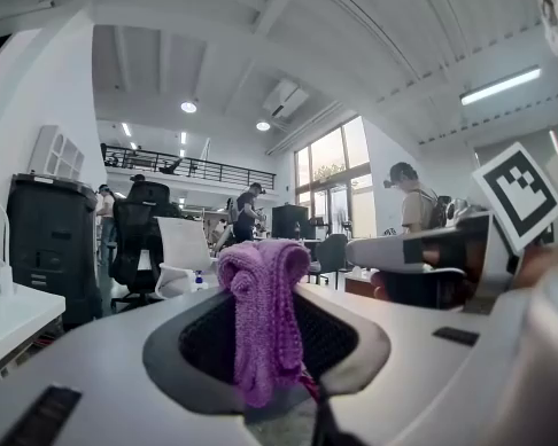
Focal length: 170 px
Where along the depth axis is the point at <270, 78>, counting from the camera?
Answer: That's 168.2 inches.
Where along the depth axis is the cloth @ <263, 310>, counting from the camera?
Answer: That's 3.1 inches.
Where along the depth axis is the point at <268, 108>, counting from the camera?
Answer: That's 198.7 inches.
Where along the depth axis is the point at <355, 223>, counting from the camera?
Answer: That's 187.4 inches.
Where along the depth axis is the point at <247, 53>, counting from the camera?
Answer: That's 43.0 inches.
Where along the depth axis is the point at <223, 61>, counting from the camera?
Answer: That's 138.2 inches.
